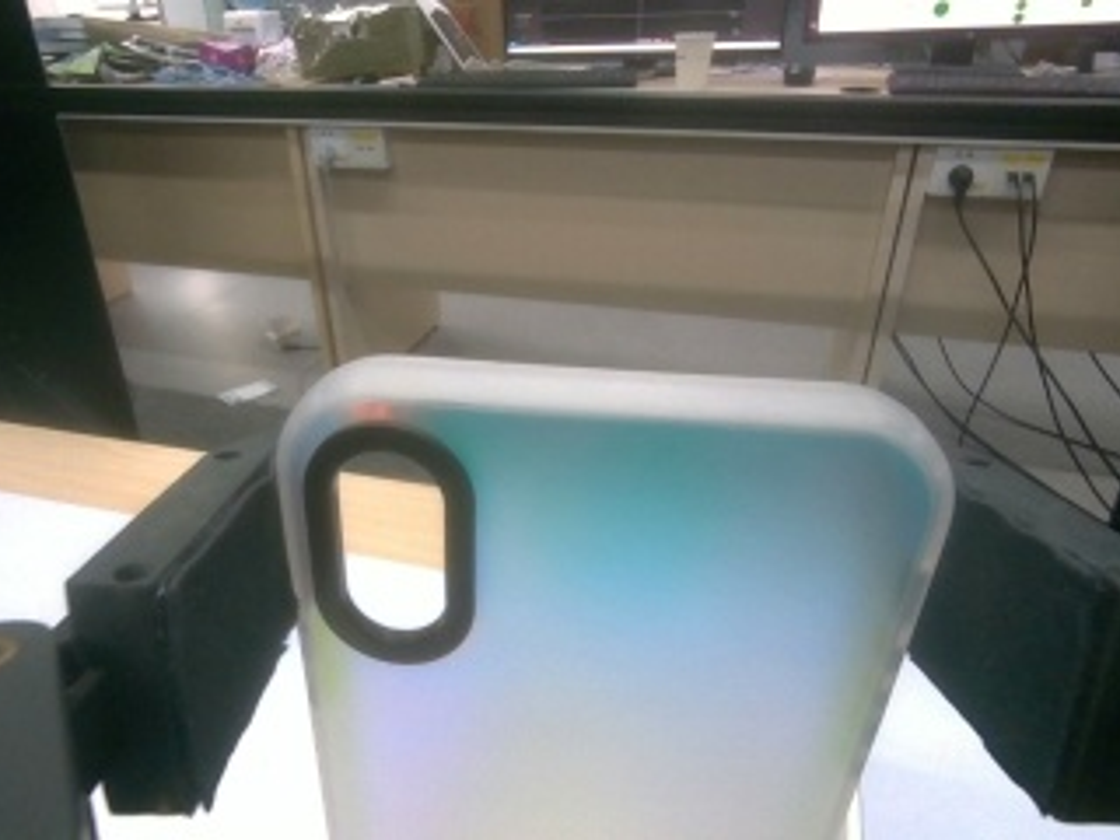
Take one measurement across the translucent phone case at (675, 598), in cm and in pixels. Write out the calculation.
Real span ≈ 6.3 cm
Endpoints: (295, 598), (922, 598)
Apparent span = 922 − 295 = 627 px
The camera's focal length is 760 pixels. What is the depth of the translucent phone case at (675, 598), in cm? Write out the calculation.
Distance from the camera = focal length × real span / apparent span = 760 × 6.3 / 627 = 7.6 cm
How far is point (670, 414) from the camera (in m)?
0.067
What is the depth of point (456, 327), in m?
2.332
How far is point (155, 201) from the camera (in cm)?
177.8
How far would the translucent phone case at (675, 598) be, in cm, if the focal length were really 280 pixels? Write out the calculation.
Distance from the camera = focal length × real span / apparent span = 280 × 6.3 / 627 = 2.8 cm
